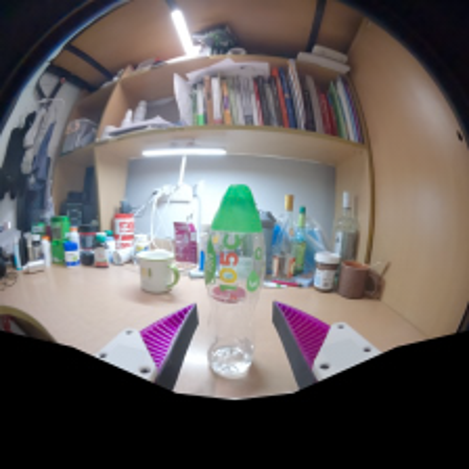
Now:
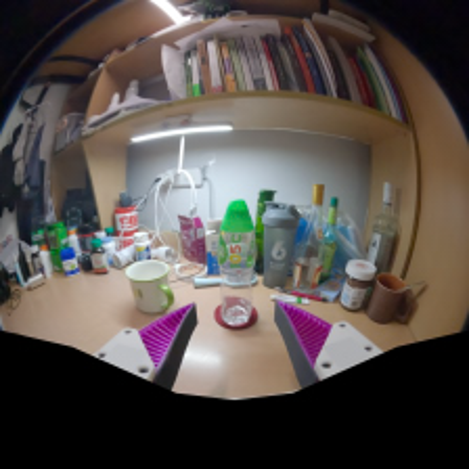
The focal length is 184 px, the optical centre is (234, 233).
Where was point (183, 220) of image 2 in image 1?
[178, 226]
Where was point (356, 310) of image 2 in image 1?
[329, 291]
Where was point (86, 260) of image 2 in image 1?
[88, 255]
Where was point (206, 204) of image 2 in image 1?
[195, 216]
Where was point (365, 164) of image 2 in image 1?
[331, 183]
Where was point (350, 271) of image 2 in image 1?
[319, 257]
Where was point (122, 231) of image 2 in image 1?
[120, 234]
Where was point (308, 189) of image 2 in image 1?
[282, 205]
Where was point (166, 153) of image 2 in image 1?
[164, 171]
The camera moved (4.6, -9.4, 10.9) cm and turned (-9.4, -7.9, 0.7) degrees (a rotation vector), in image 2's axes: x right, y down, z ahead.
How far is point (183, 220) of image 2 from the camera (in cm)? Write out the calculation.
Same point in image 1: (178, 226)
Lens distortion: small
Without the rotation = (178, 226) rotated by (9.4, 7.9, -0.7) degrees = (204, 197)
Shift in y = 197 - 220 = -23 px
Pixels from centre = 197 - 233 = -36 px
Depth = (focal length * move down - pixels from centre * move ahead) / shift = (184 * (-9.4) - (-36) * 10.9) / (-23) = (-1729.6 - (-392.4)) / (-23) = -1337.2 / (-23) = 58.1 cm
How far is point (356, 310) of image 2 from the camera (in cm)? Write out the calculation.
Same point in image 1: (329, 291)
Lens distortion: too large to triangulate
Depth by eye ~ 34.1 cm
